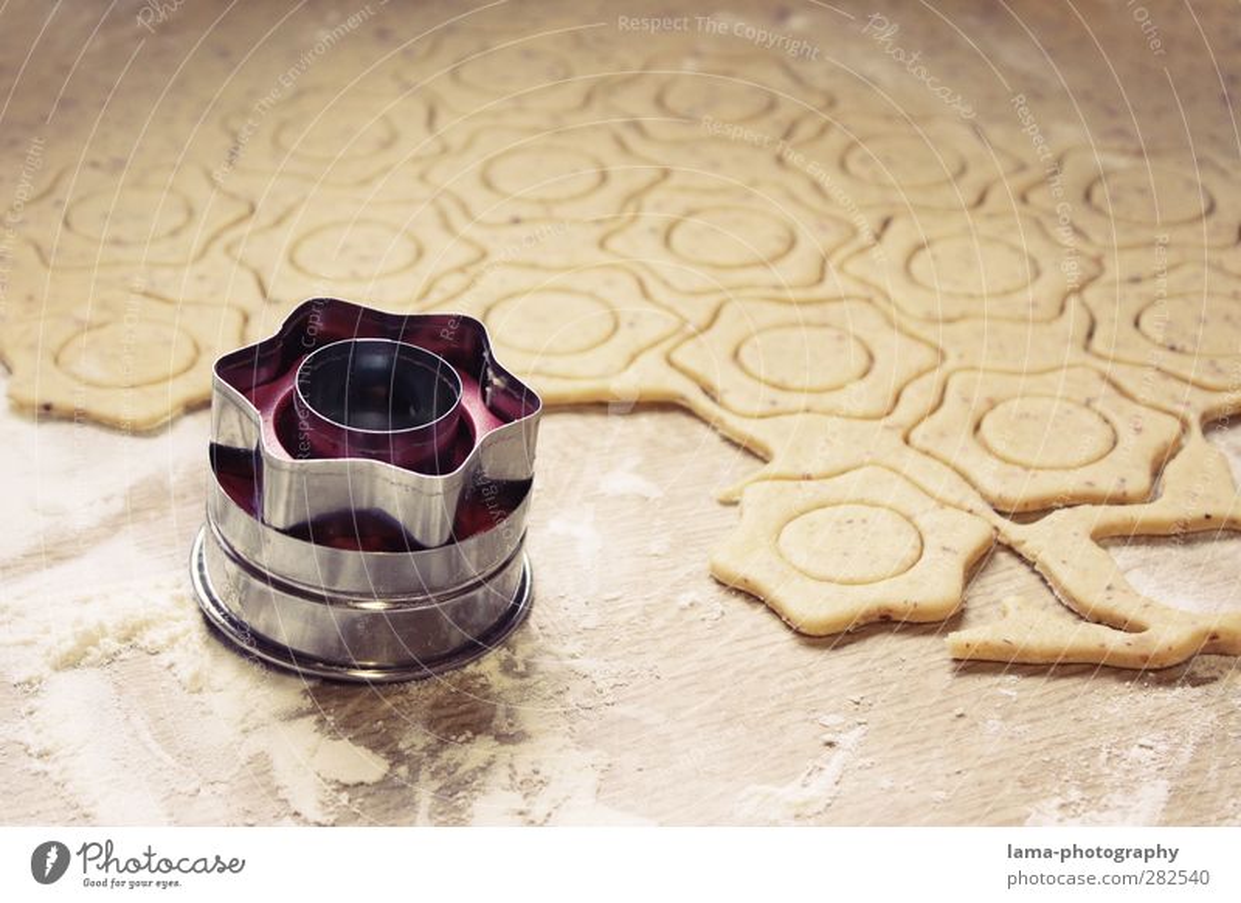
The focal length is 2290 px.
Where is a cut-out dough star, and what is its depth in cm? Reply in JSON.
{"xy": [850, 551], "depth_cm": 34.7}
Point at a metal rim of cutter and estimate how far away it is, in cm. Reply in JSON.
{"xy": [338, 669], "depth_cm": 32.1}
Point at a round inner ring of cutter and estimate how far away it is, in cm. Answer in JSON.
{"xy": [377, 385], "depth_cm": 33.3}
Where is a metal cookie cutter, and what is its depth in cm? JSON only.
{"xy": [368, 494], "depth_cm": 31.0}
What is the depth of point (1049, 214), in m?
0.45
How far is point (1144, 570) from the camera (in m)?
0.35
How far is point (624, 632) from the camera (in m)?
0.34
